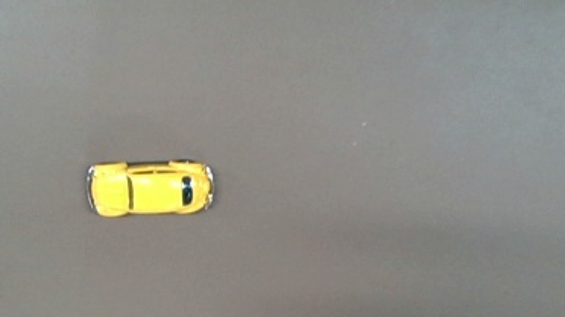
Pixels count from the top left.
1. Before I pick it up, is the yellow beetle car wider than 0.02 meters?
Yes.
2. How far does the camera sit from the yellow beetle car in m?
~0.51 meters.
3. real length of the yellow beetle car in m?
~0.11 meters.
